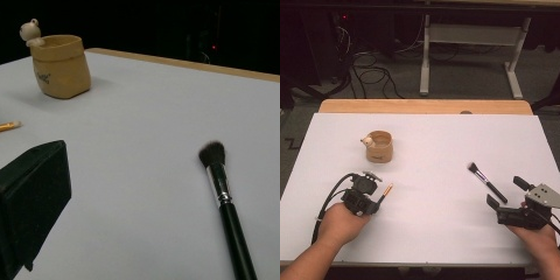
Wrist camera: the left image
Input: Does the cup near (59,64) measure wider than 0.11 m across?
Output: No.
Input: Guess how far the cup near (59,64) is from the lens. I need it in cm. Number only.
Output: 35.1
